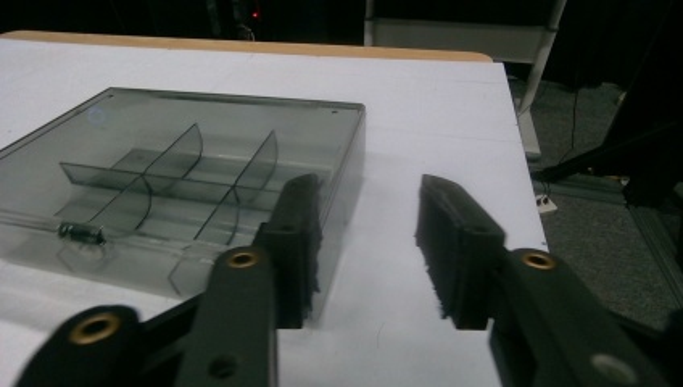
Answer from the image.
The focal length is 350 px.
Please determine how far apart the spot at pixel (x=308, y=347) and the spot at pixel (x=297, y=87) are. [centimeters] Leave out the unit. 26.4
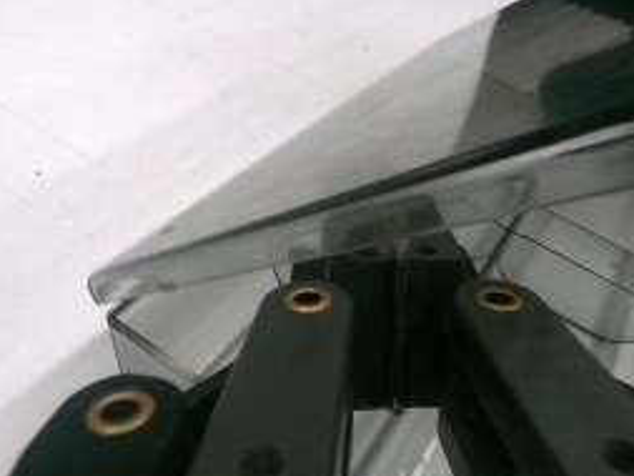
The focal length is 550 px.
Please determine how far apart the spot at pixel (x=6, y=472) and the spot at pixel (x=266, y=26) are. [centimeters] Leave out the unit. 26.4
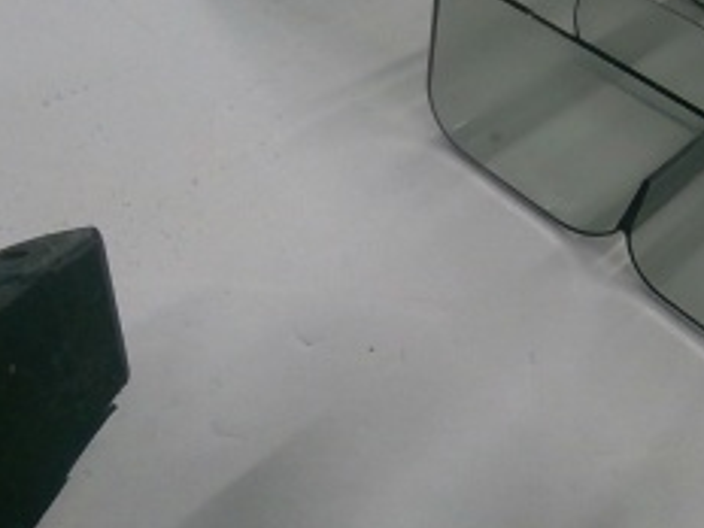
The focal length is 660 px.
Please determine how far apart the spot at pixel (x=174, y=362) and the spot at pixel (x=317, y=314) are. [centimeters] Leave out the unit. 2.9
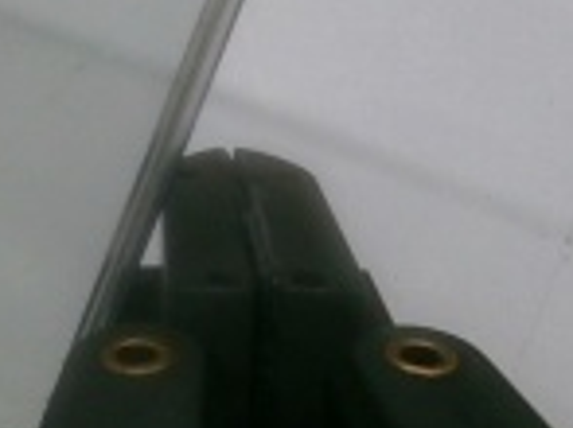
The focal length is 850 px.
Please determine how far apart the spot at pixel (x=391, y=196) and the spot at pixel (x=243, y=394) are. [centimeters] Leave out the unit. 11.2
